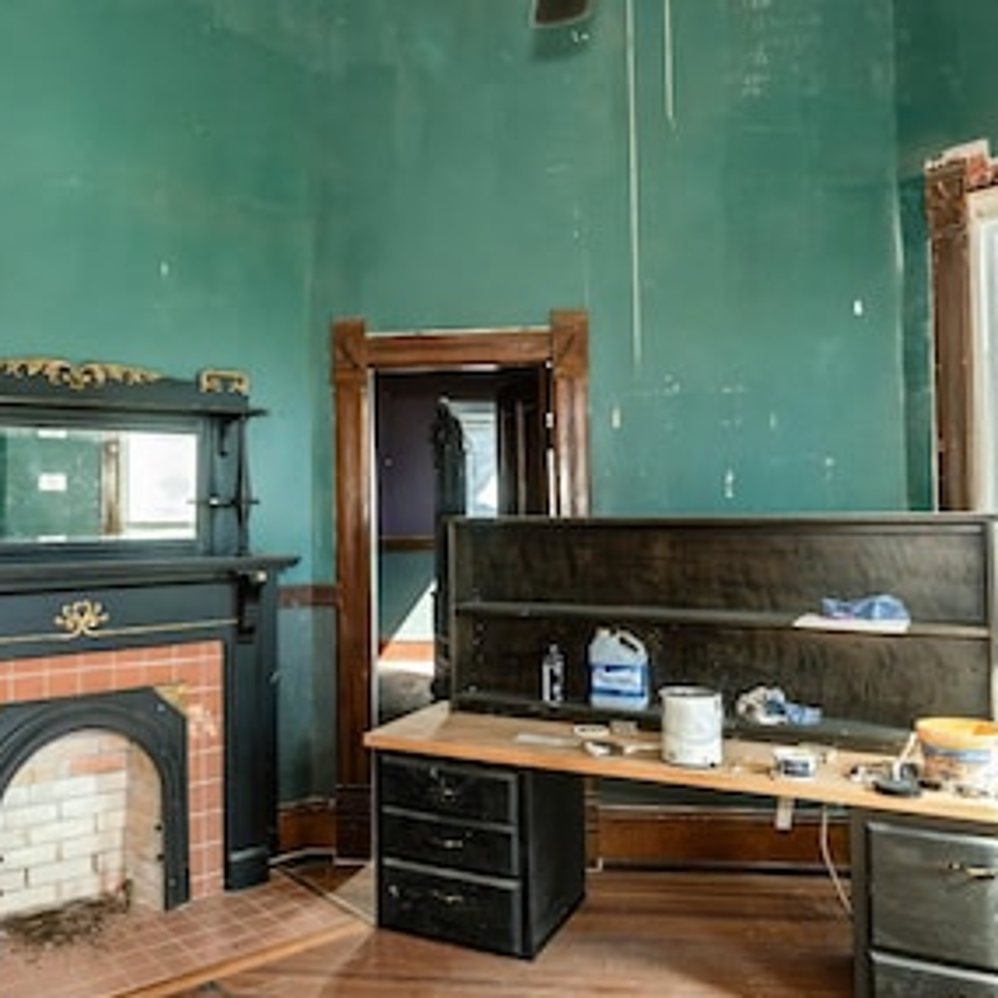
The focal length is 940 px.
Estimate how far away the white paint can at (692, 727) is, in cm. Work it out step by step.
Edge pixels: (692, 686), (692, 768)
Actual size ≈ 24.5 cm
Size in the image = 768 - 686 = 82 px
Distance from the camera = focal length · actual size / size in the image = 940 · 24.5 / 82 = 280.9 cm
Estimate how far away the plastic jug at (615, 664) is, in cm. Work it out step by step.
Edge pixels: (619, 628), (619, 711)
Actual size ≈ 29.4 cm
Size in the image = 711 - 628 = 83 px
Distance from the camera = focal length · actual size / size in the image = 940 · 29.4 / 83 = 333.0 cm
